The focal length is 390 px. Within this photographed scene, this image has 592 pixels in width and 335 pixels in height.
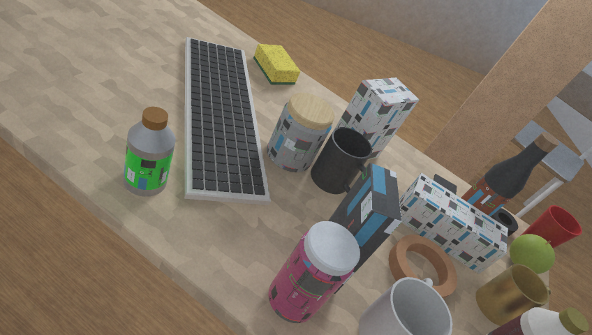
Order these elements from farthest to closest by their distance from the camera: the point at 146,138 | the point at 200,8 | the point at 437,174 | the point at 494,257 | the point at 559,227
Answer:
the point at 200,8
the point at 437,174
the point at 559,227
the point at 494,257
the point at 146,138

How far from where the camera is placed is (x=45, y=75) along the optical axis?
24.97 inches

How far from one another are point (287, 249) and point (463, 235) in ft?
1.005

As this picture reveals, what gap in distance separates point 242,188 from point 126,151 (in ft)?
0.576

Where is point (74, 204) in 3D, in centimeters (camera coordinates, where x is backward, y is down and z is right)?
(-147.2, 14.1, -83.7)

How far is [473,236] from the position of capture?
0.650 meters

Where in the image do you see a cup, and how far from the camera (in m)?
(553, 228), 0.723 m

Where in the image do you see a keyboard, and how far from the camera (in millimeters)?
(221,128), 675 millimeters

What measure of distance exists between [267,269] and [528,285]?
16.72 inches

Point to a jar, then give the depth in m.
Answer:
(300,132), 0.620 m

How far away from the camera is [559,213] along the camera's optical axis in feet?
2.506

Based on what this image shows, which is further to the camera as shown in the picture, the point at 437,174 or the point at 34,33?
the point at 437,174

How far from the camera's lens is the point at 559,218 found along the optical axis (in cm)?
76.6

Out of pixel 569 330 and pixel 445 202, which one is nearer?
pixel 569 330

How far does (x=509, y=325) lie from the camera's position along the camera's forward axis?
543mm

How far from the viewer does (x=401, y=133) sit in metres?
2.704

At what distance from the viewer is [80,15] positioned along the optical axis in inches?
30.64

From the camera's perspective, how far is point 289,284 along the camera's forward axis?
0.453 m

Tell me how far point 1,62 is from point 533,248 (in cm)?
94.6

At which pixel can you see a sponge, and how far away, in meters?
(276, 64), 0.848 meters

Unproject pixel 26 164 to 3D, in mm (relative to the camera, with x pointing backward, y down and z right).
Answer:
(-1513, -12, -1048)
